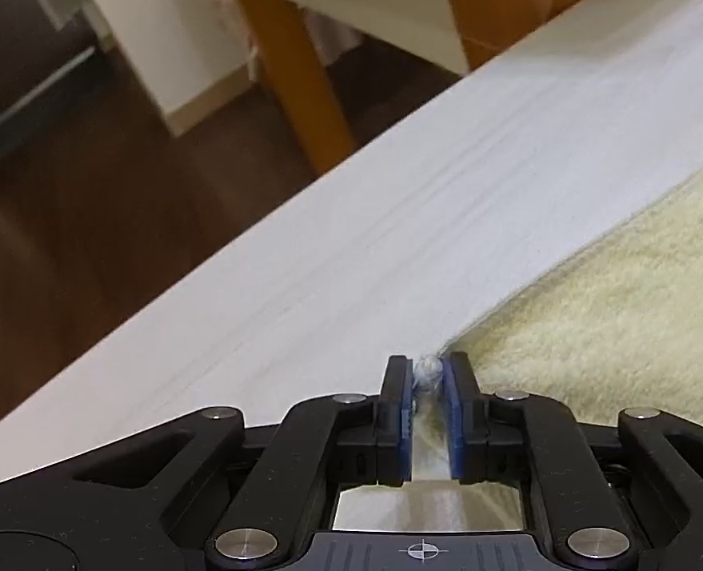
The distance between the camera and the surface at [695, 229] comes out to 16.8 cm.
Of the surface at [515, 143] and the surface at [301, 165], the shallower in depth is the surface at [515, 143].
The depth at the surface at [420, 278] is 20.9 cm.
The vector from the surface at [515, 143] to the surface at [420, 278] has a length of 7.4 cm.
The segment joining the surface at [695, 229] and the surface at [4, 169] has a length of 271.5 cm.
